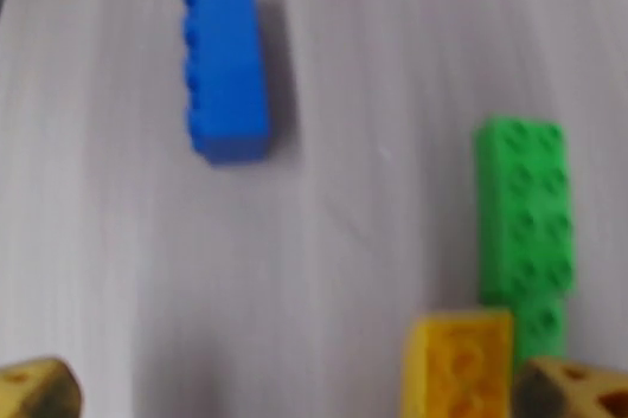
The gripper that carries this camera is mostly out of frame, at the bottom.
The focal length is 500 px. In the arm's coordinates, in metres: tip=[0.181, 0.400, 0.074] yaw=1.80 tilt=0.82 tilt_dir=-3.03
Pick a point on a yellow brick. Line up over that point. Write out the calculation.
Yellow brick: at (456, 403)
Where the gripper would land: (286, 367)
Gap right in the picture: about 0.049 m
Gap up in the picture: about -0.014 m
Picture right, in the arm's axes = (cos(yaw), sin(yaw)) = (cos(1.80), sin(1.80)) = (-0.227, 0.974)
Picture up, in the arm's axes = (-sin(yaw), cos(yaw)) = (-0.974, -0.227)
Move = gap right * picture right + gap up * picture up = 0.049 * (-0.227, 0.974) + (-0.014) * (-0.974, -0.227) = (0.003, 0.051) m
Goal = tip + move = (0.181, 0.400) + (0.003, 0.051) = (0.184, 0.451) m
Distance to move = sqrt(0.003^2 + 0.051^2) = 0.051 m
Already lined up (within 0.02 m)? 0.051 >= 0.02, so no
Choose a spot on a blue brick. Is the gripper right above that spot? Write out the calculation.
Blue brick: at (225, 60)
Where the gripper would land: (286, 367)
Gap right in the picture: about -0.021 m
Gap up in the picture: about 0.091 m
Picture right, in the arm's axes = (cos(yaw), sin(yaw)) = (cos(1.80), sin(1.80)) = (-0.227, 0.974)
Picture up, in the arm's axes = (-sin(yaw), cos(yaw)) = (-0.974, -0.227)
Move = gap right * picture right + gap up * picture up = -0.021 * (-0.227, 0.974) + 0.091 * (-0.974, -0.227) = (-0.084, -0.041) m
Goal = tip + move = (0.181, 0.400) + (-0.084, -0.041) = (0.097, 0.359) m
Distance to move = sqrt((-0.084)^2 + (-0.041)^2) = 0.093 m
Lined up (within 0.02 m)? 0.093 >= 0.02, so no
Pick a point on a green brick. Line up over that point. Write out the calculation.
Green brick: at (529, 232)
Where the gripper would land: (286, 367)
Gap right in the picture: about 0.078 m
Gap up in the picture: about 0.040 m
Picture right, in the arm's axes = (cos(yaw), sin(yaw)) = (cos(1.80), sin(1.80)) = (-0.227, 0.974)
Picture up, in the arm's axes = (-sin(yaw), cos(yaw)) = (-0.974, -0.227)
Move = gap right * picture right + gap up * picture up = 0.078 * (-0.227, 0.974) + 0.040 * (-0.974, -0.227) = (-0.057, 0.067) m
Goal = tip + move = (0.181, 0.400) + (-0.057, 0.067) = (0.124, 0.467) m
Distance to move = sqrt((-0.057)^2 + 0.067^2) = 0.088 m
Already lined up (within 0.02 m)? 0.088 >= 0.02, so no
